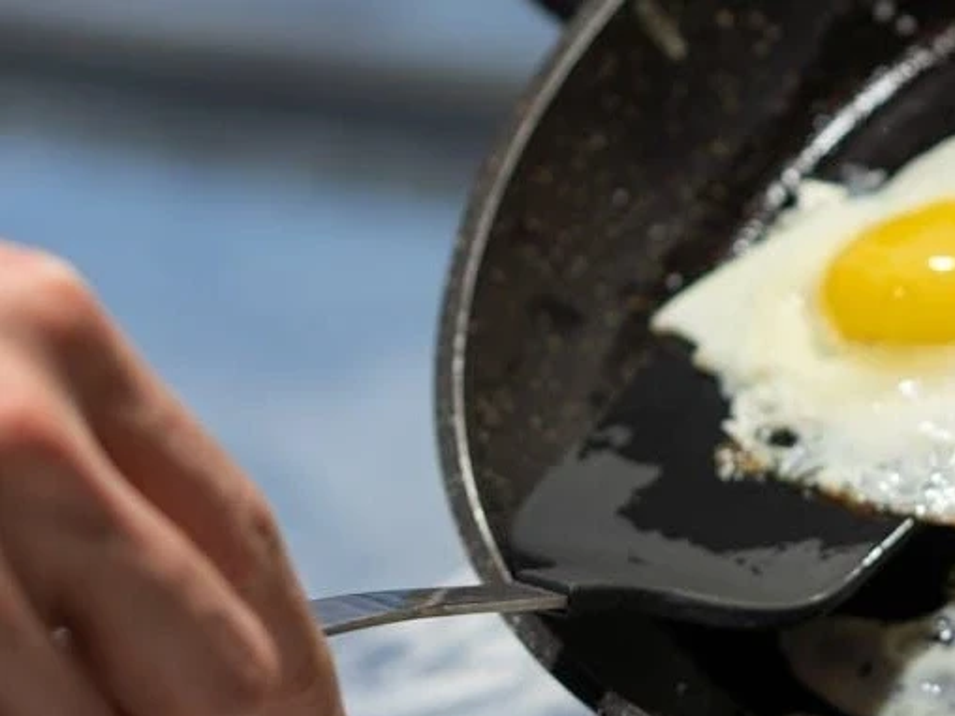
Q: Guess how far the black spatula blade is from the lens. In cm, please.
A: That's 58.7 cm.
Q: From the camera, how far is point 643,348 in cm?
A: Maybe 64.6 cm.
Q: Give me the depth of point 651,442. In cm, please.
A: I'd say 61.0 cm.
Q: Point 845,442 — depth in cm?
A: Roughly 61.0 cm.
Q: Depth of point 841,386 from the viewer in cm?
A: Somewhere near 62.3 cm.
